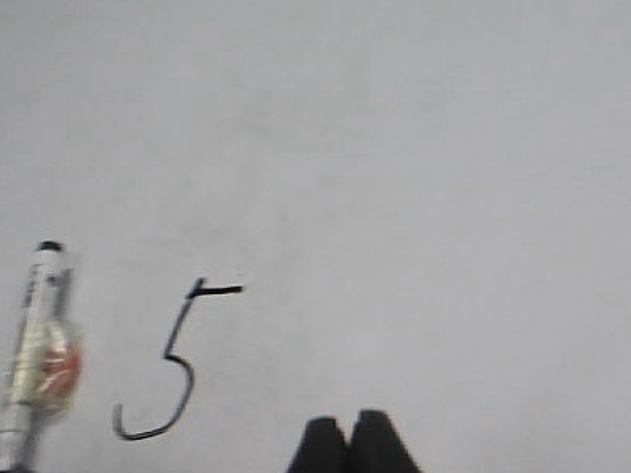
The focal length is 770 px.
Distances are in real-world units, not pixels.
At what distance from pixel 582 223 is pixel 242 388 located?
0.538ft

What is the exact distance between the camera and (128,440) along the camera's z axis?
37.3cm

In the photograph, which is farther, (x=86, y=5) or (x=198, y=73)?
(x=86, y=5)

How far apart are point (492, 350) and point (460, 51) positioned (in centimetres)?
14.8

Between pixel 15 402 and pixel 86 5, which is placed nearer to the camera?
pixel 15 402

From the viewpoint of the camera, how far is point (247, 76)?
440 mm

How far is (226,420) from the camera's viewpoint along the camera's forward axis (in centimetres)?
34.8

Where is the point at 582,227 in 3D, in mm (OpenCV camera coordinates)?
(103, -4, 295)

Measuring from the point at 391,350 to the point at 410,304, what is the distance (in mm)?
21

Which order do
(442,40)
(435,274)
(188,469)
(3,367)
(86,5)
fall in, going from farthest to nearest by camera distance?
1. (86,5)
2. (3,367)
3. (442,40)
4. (188,469)
5. (435,274)

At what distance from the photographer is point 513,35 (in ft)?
1.149

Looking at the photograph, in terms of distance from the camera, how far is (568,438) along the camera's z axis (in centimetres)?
26.5

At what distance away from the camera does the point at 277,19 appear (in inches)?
17.55

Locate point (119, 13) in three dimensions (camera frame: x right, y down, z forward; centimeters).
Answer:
(-13.3, -15.1, 54.1)

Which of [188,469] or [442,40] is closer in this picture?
[188,469]

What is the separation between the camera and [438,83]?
0.363 metres

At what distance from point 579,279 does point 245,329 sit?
15.5 cm

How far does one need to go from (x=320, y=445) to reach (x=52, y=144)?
459 mm

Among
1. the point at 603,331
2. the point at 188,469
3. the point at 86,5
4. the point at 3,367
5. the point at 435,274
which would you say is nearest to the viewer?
the point at 603,331

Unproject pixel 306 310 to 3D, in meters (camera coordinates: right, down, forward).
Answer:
(-0.004, 0.034, 0.349)

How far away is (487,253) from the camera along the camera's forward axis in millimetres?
312

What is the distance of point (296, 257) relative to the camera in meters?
0.366

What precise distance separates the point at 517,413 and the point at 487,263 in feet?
0.205
